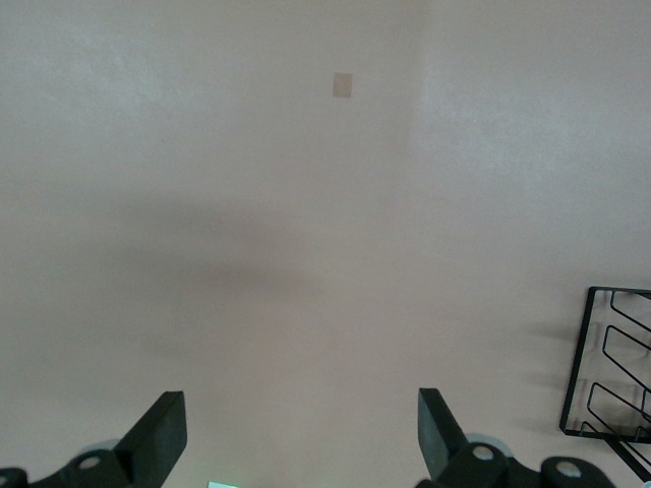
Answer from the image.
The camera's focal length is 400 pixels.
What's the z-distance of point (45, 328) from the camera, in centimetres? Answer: ~59.9 cm
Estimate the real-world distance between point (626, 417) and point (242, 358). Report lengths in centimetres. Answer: ~56.8 cm
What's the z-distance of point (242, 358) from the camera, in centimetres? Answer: ~58.8 cm
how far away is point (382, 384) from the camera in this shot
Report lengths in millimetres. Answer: ~583 mm
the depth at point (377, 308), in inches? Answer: ~22.0 in
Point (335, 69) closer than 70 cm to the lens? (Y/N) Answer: Y
